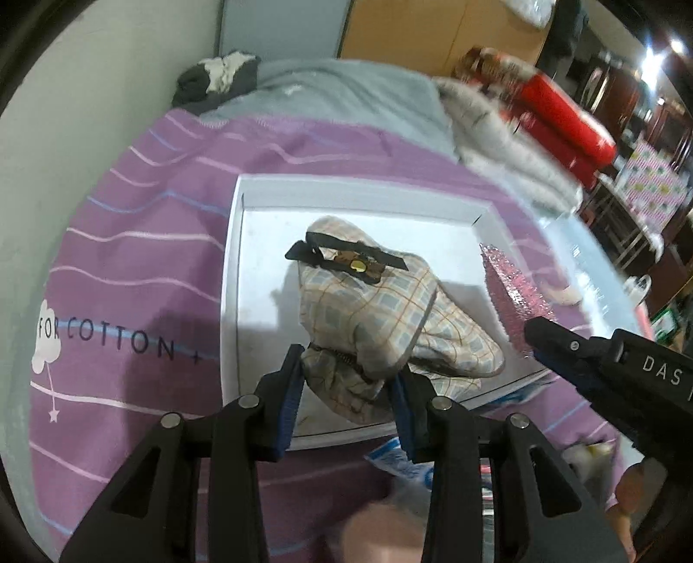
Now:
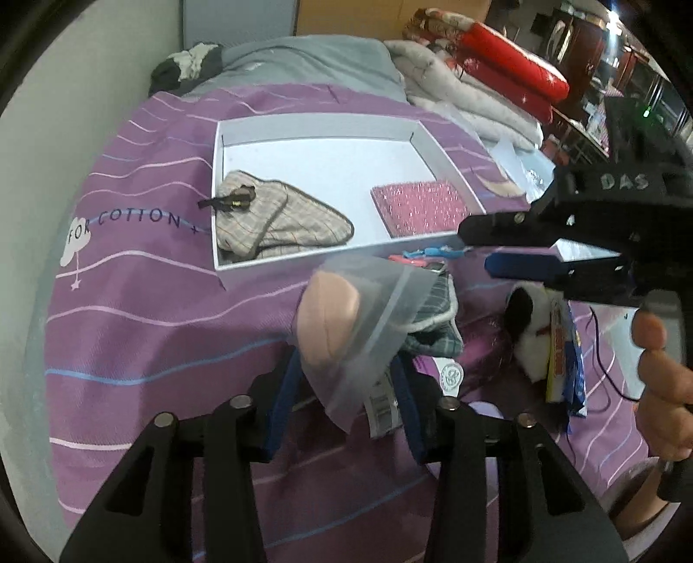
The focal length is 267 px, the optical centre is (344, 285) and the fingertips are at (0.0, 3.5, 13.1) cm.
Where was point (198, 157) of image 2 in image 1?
[206, 235]
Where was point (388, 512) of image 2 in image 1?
out of view
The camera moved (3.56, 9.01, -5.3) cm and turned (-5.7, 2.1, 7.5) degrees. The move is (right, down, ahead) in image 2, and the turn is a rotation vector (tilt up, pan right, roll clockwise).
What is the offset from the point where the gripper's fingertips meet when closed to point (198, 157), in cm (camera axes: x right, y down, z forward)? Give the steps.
Same point in image 1: (206, 235)
Lens distortion: too large to triangulate
Depth ≈ 22.8 cm
Right of the camera ≈ -15.4 cm
Down from the camera ≈ -13.6 cm
From the fingertips = (right, down, depth) − fingertips = (-15.4, -13.6, 22.8) − (0.0, 3.5, 13.1) = (-15.4, -17.1, 9.7) cm
If I closed now, would that point be between the fingertips? no
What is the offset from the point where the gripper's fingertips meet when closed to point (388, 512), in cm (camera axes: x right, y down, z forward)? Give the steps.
Same point in image 1: out of view, so can't triangulate
Depth ≈ 11.4 cm
Right of the camera ≈ 2.7 cm
Down from the camera ≈ 13.5 cm
From the fingertips = (right, down, depth) − fingertips = (2.7, 13.5, 11.4) − (0.0, 3.5, 13.1) = (2.7, 10.0, -1.7) cm
If I closed now, would that point be between the fingertips? no
